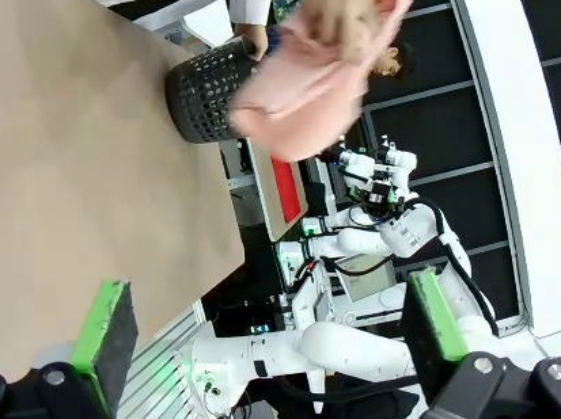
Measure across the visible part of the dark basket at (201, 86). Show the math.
Physical span ~ 19.7 cm
Opposite edges: (204, 54), (225, 140)
Span in pixels = sqrt((225 - 204)**2 + (140 - 54)**2) = 89 px
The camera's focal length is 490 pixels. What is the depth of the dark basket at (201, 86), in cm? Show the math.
Depth = focal length * physical span / span in pixels = 490 * 19.7 / 89 = 108.5 cm
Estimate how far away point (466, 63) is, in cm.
453.8
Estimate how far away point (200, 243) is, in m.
1.050
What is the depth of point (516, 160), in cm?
427.3
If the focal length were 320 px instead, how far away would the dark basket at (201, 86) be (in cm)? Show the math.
Depth = focal length * physical span / span in pixels = 320 * 19.7 / 89 = 70.8 cm
